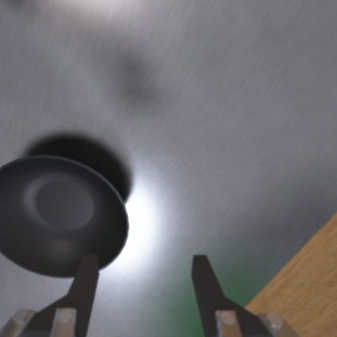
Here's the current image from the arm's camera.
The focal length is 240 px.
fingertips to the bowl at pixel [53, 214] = 0.256 metres
